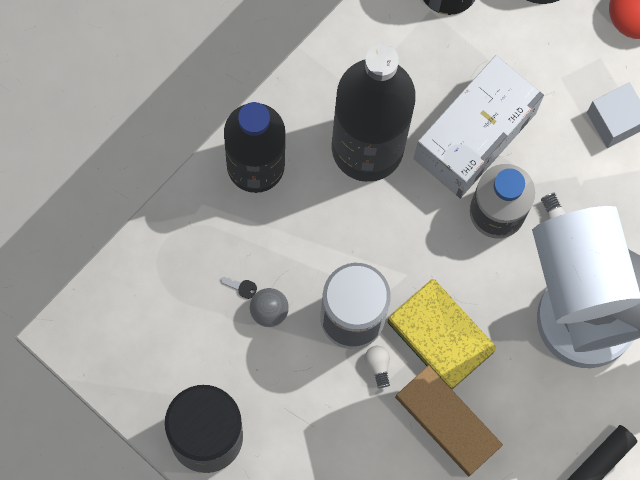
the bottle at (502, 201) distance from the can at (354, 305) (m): 0.2
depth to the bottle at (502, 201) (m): 2.1
